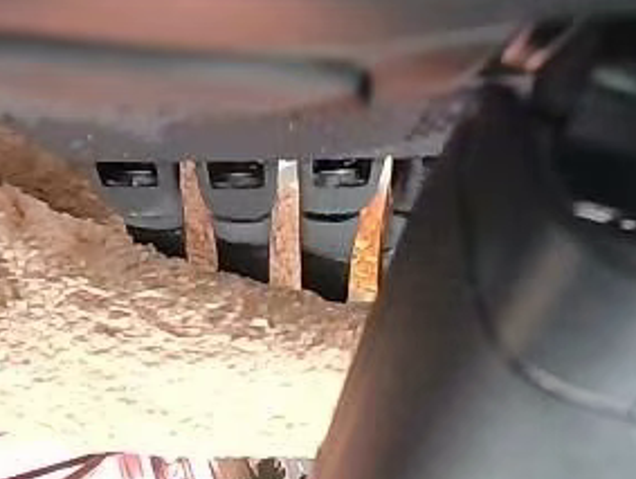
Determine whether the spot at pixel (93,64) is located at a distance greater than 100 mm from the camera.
No.
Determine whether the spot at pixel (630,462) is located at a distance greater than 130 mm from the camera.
No.
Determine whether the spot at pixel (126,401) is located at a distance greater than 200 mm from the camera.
No.
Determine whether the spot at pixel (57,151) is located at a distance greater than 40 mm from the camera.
Yes.
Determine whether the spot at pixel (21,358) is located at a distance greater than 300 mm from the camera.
No.
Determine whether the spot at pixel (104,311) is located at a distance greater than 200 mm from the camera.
No.
